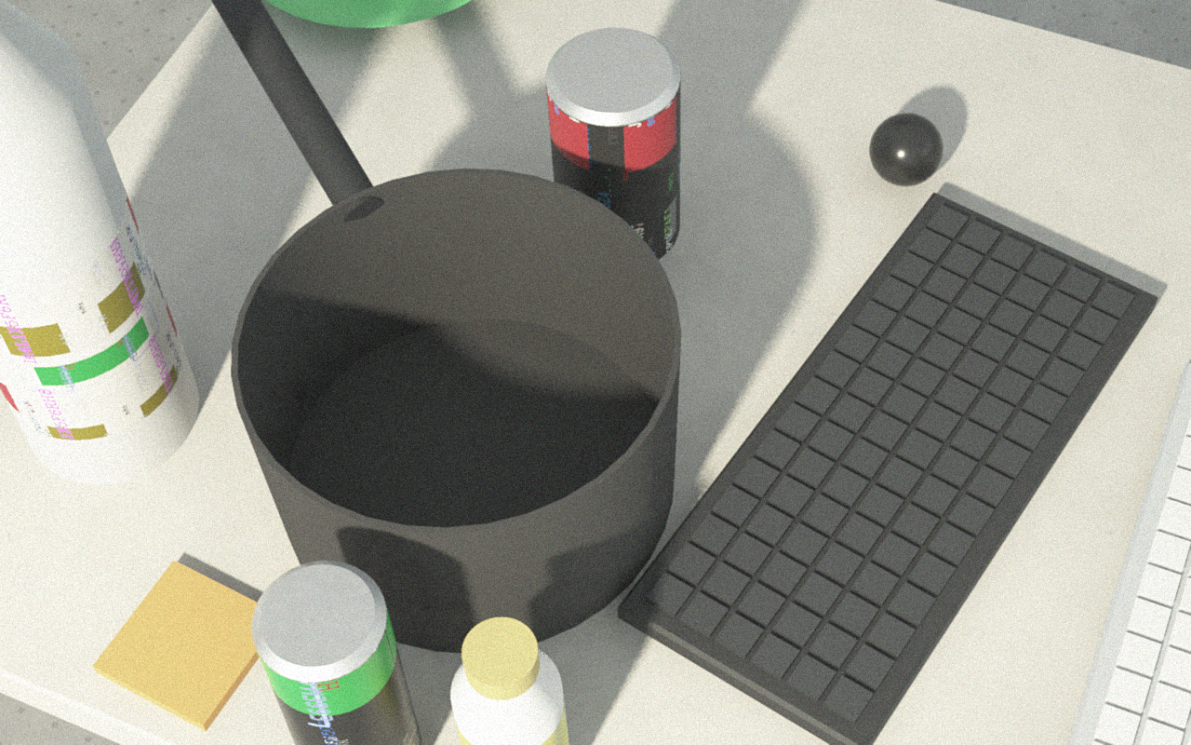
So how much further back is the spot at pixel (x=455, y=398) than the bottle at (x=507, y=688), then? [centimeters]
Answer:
Around 21.5cm deeper.
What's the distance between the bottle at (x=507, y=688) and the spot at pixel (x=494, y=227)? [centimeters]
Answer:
Somewhere around 26.8cm.
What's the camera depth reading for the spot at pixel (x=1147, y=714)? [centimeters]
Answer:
The depth is 81.6cm.
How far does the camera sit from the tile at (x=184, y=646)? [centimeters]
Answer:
86.0cm from the camera.
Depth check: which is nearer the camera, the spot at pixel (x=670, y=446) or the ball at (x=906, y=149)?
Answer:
I'd say the spot at pixel (x=670, y=446).
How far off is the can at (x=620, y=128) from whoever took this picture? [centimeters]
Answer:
About 89.1cm.
